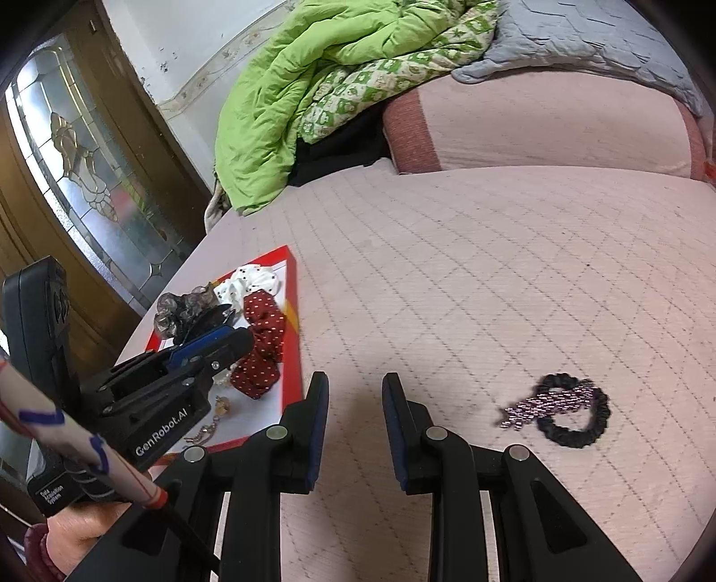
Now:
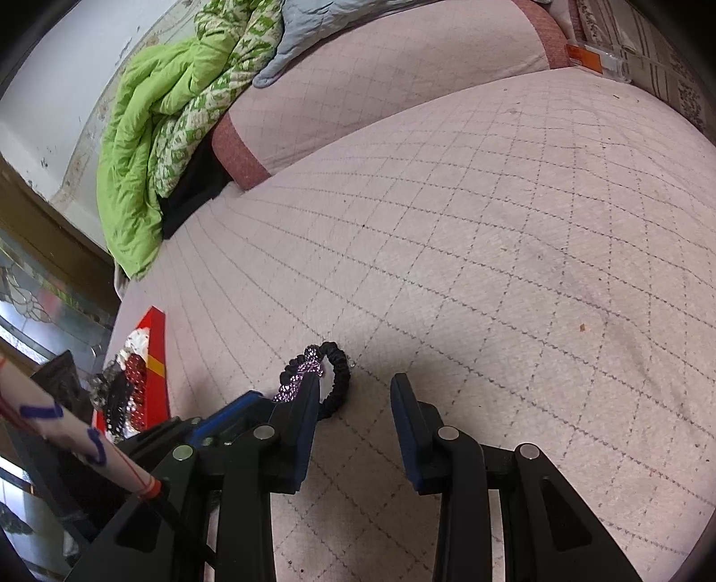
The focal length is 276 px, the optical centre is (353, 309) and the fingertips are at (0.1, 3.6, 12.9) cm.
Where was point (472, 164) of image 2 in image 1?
[660, 250]
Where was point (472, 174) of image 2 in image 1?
[661, 259]
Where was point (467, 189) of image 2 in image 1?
[661, 272]
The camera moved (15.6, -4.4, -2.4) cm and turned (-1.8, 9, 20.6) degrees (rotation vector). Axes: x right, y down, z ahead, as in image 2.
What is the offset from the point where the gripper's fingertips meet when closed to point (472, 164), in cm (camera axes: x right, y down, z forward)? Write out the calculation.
Match in image 1: (660, 250)
Lens distortion: too large to triangulate
Estimated depth ~ 21.8 cm
Right of the camera ~ 11.3 cm
Down from the camera ~ -13.8 cm
From the fingertips = (right, down, depth) - fingertips = (11.3, -13.8, 21.8) - (0.1, 3.6, 12.9) = (11.2, -17.4, 8.9) cm
If I closed now, would that point be between the fingertips? no
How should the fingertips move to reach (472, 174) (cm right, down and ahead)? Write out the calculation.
Match in image 1: (661, 259)
Lens distortion: too large to triangulate
Estimated depth ~ 21.2 cm
Right of the camera ~ 10.8 cm
Down from the camera ~ -12.3 cm
From the fingertips = (right, down, depth) - fingertips = (10.8, -12.3, 21.2) - (0.1, 3.6, 12.9) = (10.7, -15.9, 8.3) cm
If I closed now, would that point be between the fingertips? no
